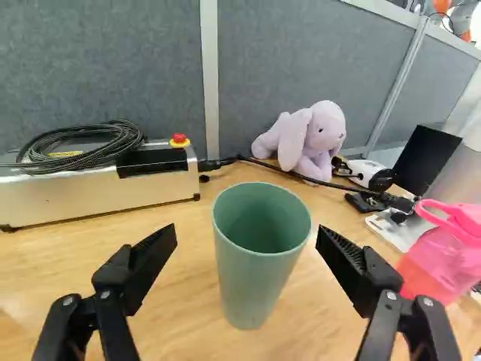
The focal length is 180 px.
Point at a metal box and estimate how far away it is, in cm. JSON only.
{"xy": [76, 194], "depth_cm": 30.2}
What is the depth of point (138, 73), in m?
0.40
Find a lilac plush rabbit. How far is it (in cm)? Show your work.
Position in the image: (313, 138)
Opposite edges: (288, 171), (310, 106)
Span in pixels = √((310 − 288)² + (171 − 106)²) = 69 px
Real span ≈ 16.4 cm
Depth = focal length × real span ÷ span in pixels = 180 × 16.4 ÷ 69 = 42.8 cm
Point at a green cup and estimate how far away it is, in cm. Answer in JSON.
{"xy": [255, 286], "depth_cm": 14.3}
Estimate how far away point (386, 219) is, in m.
0.39
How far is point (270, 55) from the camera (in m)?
0.50
